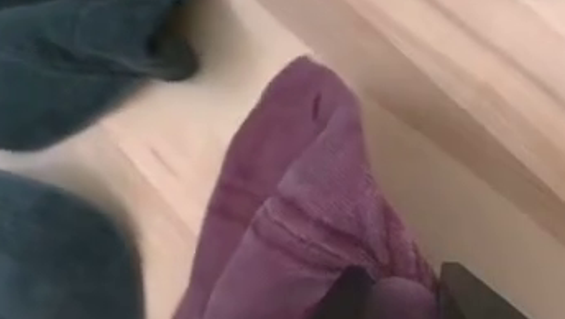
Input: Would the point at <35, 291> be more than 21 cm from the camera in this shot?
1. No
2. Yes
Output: 2
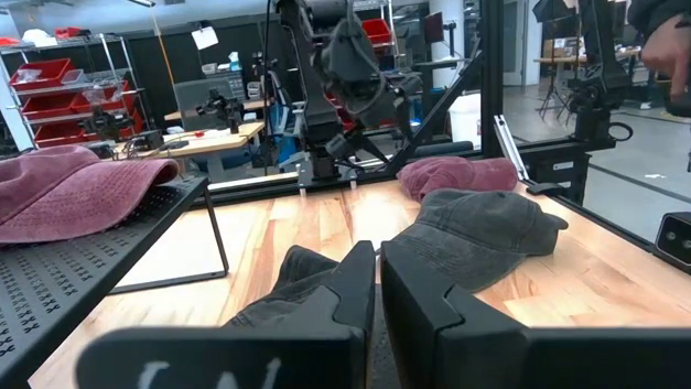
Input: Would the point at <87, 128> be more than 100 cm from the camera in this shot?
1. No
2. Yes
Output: 2
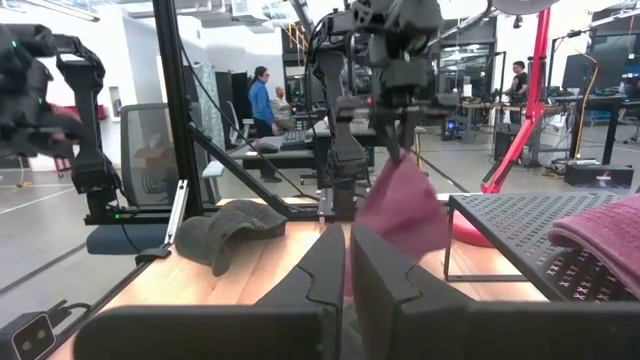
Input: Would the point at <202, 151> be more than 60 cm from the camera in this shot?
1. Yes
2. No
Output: 1
